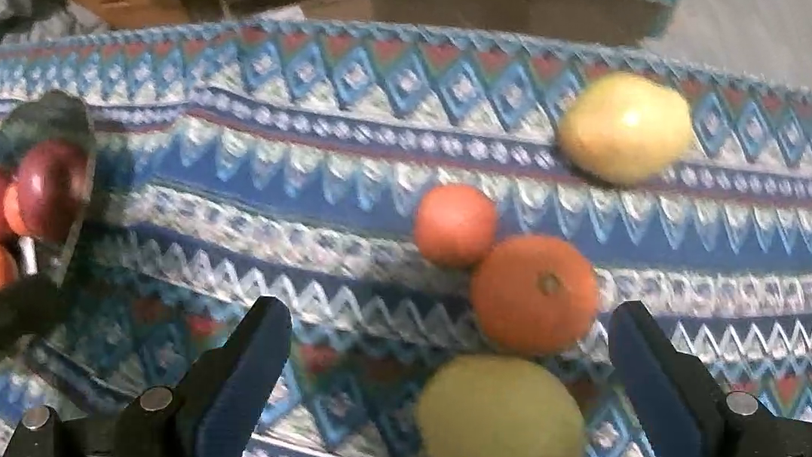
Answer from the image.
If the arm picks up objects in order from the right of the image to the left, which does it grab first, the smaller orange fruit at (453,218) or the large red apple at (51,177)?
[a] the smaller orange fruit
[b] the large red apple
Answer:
[a]
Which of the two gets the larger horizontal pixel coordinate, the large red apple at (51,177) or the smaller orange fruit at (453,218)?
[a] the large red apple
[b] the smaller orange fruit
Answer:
[b]
